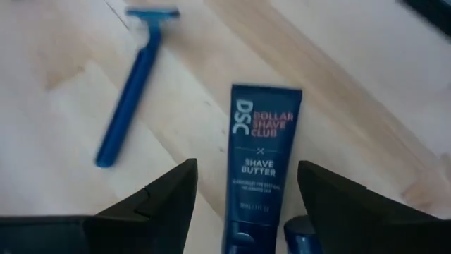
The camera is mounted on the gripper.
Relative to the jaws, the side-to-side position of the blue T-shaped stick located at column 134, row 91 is 8 centimeters left.
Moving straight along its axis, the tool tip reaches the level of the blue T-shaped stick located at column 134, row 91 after 7 centimeters.
